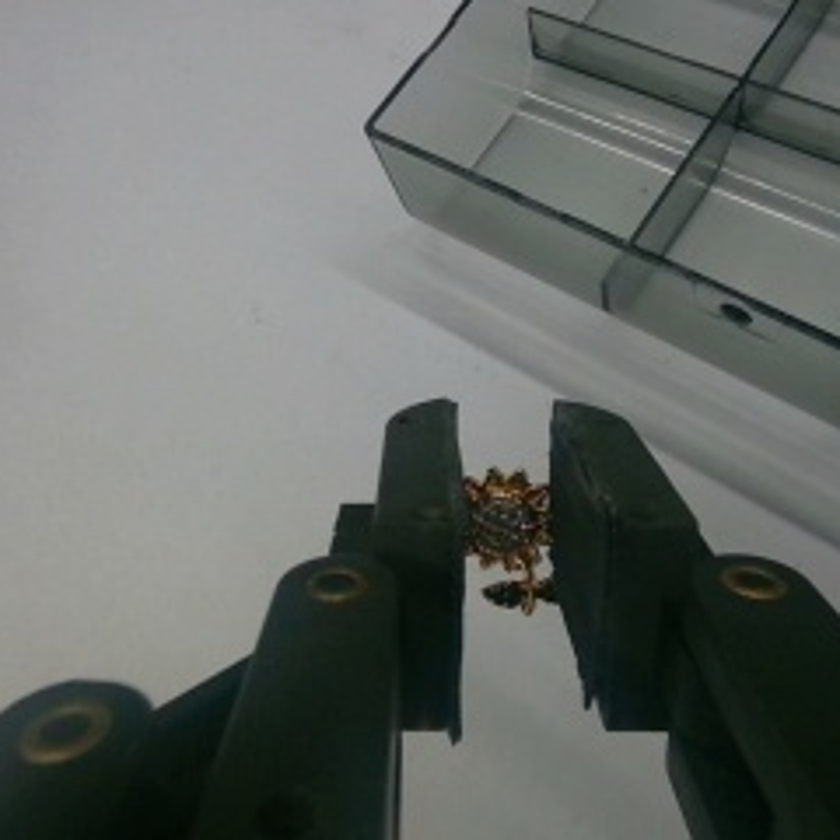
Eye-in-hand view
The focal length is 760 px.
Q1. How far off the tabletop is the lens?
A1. 17.3 cm

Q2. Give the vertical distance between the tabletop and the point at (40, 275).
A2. 0.0 cm

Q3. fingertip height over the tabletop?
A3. 6.7 cm

